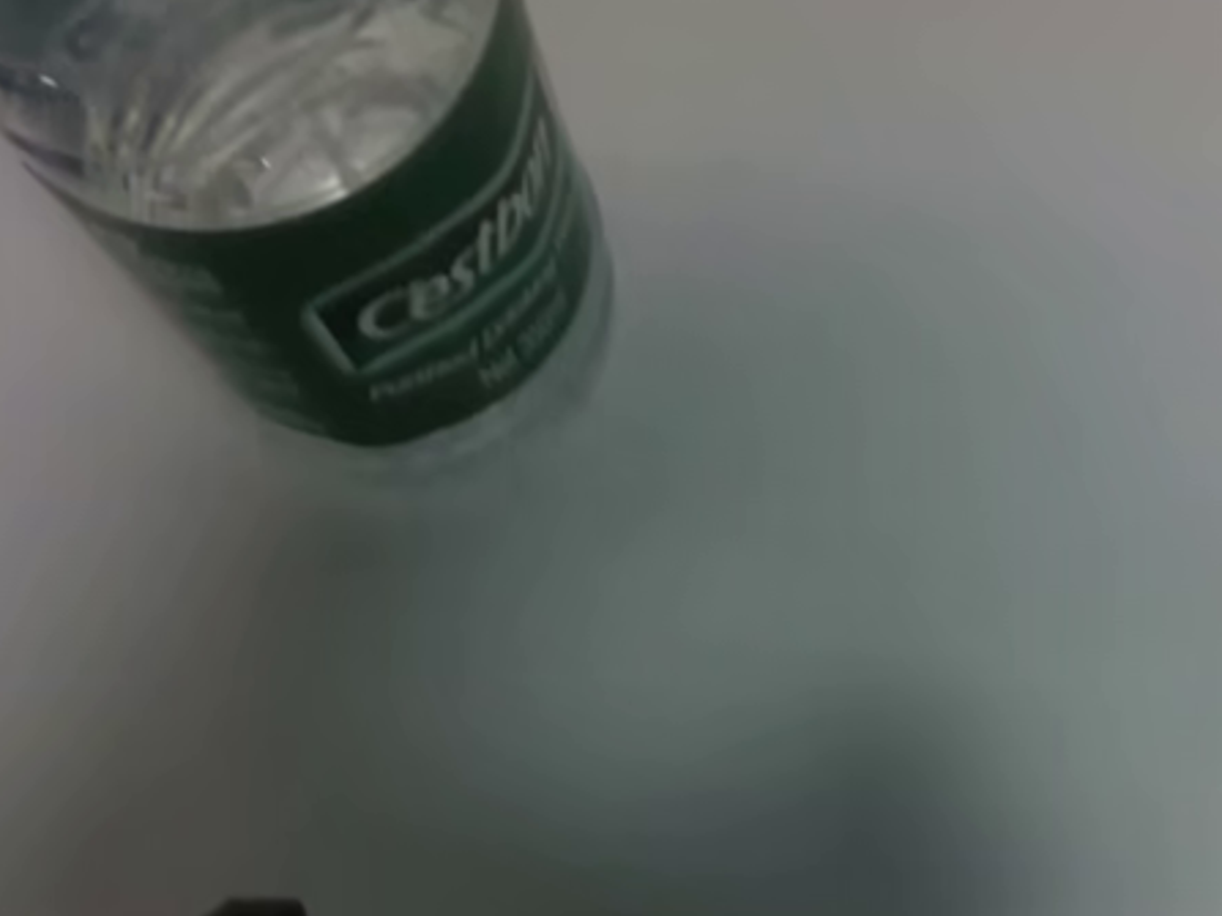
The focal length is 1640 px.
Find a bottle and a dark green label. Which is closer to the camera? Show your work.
Bottle: pixel (326, 165), depth ≈ 17.1 cm
Dark green label: pixel (381, 315), depth ≈ 19.4 cm
Compare the depths: 17.1 < 19.4
Closer: bottle
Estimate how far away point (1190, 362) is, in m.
0.24
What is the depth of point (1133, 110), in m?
0.26
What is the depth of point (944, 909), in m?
0.22
